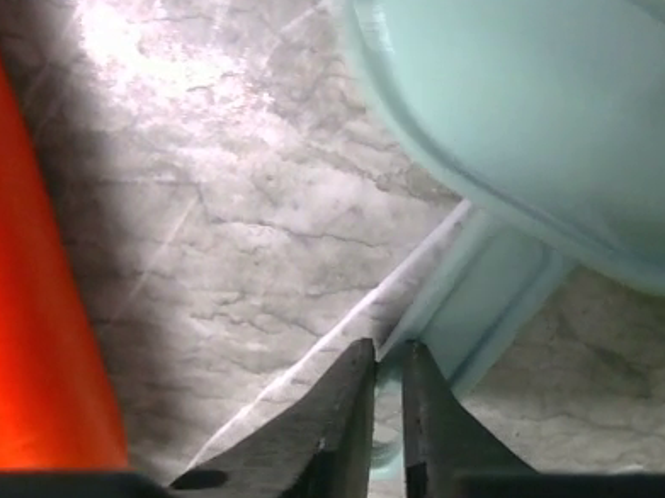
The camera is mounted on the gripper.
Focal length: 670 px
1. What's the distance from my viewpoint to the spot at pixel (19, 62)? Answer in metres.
Roughly 0.138 m.
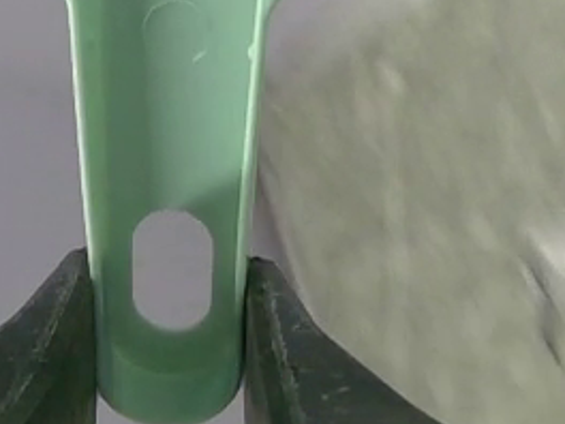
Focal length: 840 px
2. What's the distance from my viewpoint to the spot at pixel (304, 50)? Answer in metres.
Roughly 0.695 m.
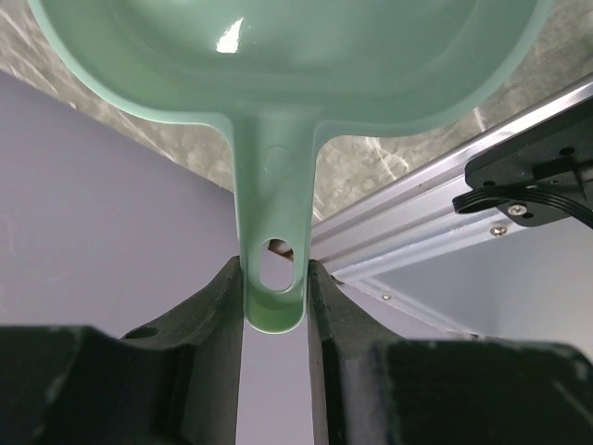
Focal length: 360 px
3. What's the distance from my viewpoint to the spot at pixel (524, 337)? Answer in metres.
Roughly 0.419 m.
